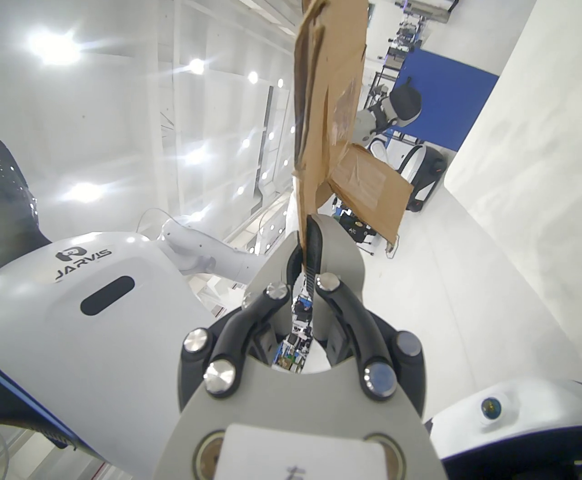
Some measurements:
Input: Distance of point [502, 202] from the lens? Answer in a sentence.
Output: The camera sees point [502, 202] at a depth of 32.1 centimetres.
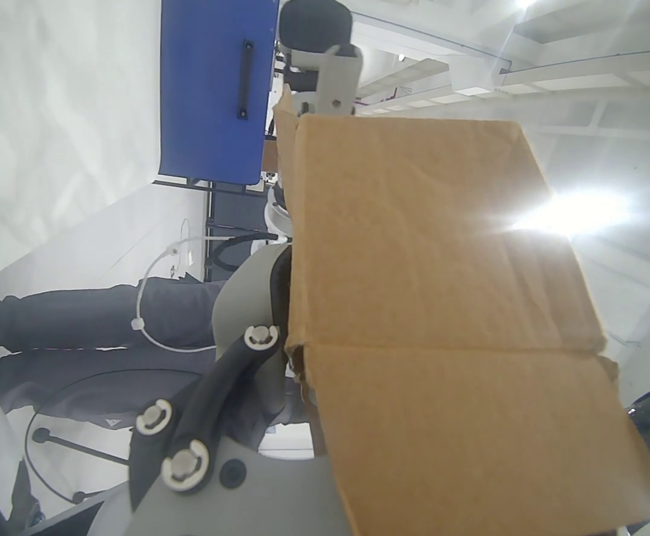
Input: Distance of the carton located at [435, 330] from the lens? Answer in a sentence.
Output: The camera sees the carton located at [435, 330] at a depth of 7.0 centimetres.
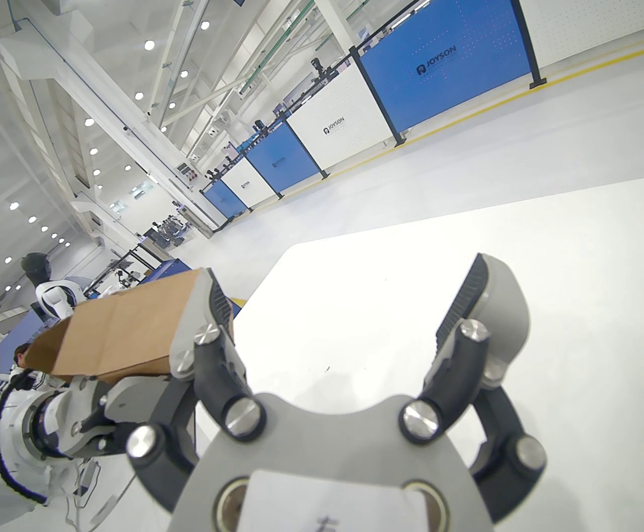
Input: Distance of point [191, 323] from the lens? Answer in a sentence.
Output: The camera sees point [191, 323] at a depth of 8.7 centimetres.
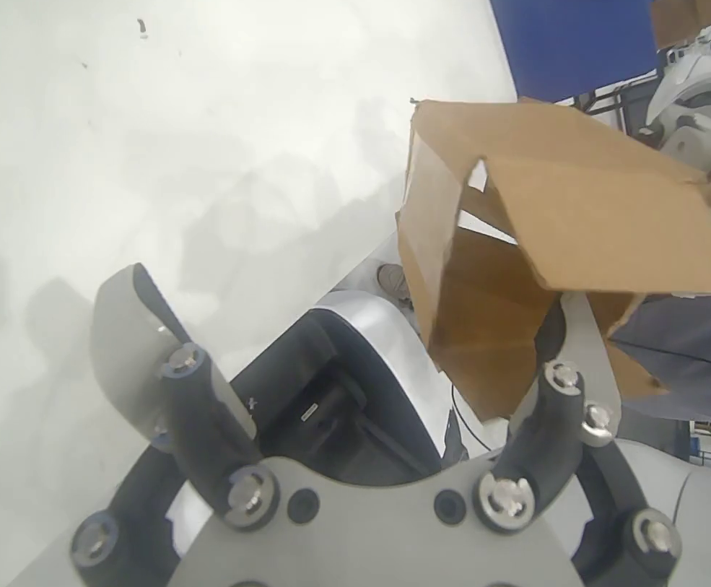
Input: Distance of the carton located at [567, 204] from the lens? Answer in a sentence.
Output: The camera sees the carton located at [567, 204] at a depth of 8.5 centimetres.
